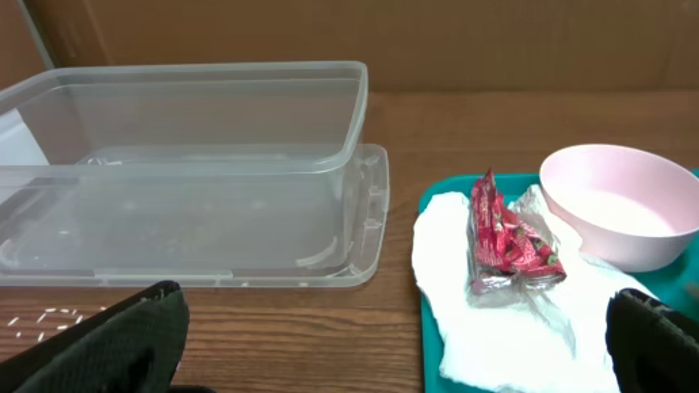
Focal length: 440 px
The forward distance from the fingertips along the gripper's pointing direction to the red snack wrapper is 17 centimetres.
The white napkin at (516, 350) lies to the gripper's right.
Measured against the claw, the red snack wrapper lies right.
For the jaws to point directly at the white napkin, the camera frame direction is down.
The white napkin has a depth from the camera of 25 centimetres.
